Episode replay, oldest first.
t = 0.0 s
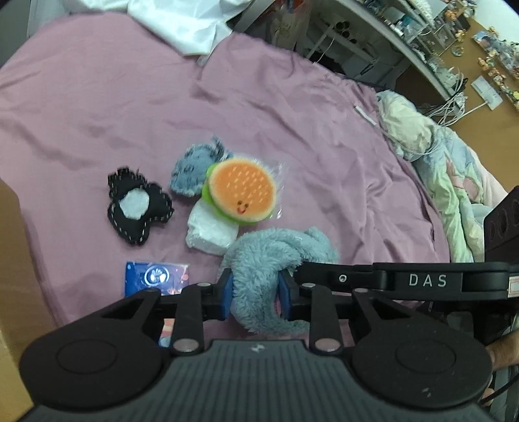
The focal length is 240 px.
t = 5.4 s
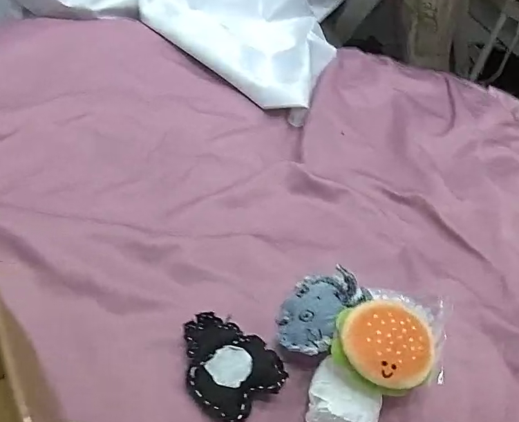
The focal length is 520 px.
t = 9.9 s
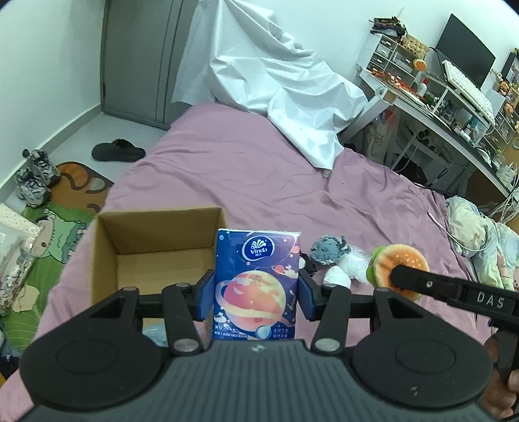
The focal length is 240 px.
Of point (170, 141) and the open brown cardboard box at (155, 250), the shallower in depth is the open brown cardboard box at (155, 250).
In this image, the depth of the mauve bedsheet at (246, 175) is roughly 48 cm.
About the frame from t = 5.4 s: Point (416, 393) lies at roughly 31 cm from the camera.
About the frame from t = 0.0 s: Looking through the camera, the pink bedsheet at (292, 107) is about 36 cm away.
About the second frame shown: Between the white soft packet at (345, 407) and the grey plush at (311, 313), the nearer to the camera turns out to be the white soft packet.
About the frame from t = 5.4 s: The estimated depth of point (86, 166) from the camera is 41 cm.
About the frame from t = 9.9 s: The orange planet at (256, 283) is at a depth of 13 cm.
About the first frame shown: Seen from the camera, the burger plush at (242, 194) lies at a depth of 18 cm.
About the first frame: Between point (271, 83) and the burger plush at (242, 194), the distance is 28 cm.
